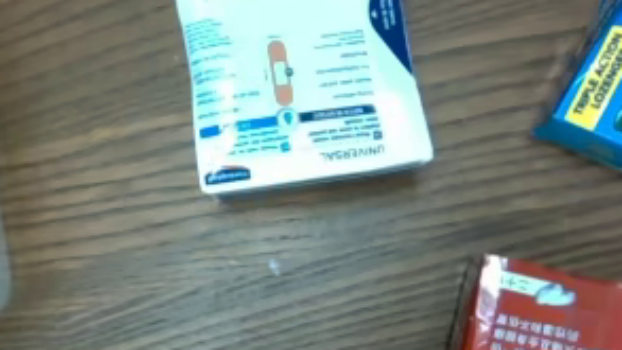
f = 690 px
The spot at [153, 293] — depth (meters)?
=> 0.272 m.
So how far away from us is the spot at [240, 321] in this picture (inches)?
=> 10.6 in.
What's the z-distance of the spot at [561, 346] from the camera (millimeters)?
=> 241 mm.
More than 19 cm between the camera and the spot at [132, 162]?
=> Yes.
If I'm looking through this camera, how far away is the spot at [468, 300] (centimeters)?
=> 24.9 cm.
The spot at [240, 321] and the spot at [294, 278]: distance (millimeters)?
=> 27 mm.
